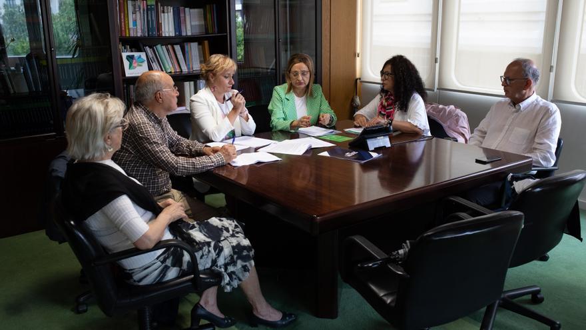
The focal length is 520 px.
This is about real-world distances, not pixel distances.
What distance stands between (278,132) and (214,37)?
1.49 meters

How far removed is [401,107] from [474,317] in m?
1.56

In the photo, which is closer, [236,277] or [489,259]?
[489,259]

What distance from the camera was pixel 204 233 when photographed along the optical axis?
217cm

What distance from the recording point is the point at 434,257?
5.36 feet

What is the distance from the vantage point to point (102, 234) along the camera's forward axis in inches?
74.5

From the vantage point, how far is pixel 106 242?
1.92 meters

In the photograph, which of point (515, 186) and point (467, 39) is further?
point (467, 39)

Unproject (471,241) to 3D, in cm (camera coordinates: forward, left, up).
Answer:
(164, -56, -24)

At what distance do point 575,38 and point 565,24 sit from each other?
13 centimetres

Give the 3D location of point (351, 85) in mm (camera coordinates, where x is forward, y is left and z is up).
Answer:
(5430, -614, 826)

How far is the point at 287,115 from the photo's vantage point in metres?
3.83

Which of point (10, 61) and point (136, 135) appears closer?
point (136, 135)

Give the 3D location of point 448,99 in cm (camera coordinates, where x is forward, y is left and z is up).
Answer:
(468, -140, 59)

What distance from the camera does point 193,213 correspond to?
8.80ft

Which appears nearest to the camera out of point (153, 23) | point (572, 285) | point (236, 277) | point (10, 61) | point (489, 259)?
point (489, 259)

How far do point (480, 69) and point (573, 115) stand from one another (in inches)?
33.2

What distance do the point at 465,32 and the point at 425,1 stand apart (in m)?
0.53

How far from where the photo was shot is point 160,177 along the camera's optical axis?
8.81 feet

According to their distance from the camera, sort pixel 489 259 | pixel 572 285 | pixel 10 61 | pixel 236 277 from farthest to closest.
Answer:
pixel 10 61, pixel 572 285, pixel 236 277, pixel 489 259

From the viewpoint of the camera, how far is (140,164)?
2.60 metres

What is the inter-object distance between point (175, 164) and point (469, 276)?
1434 mm

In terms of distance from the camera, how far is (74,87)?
3.82 meters
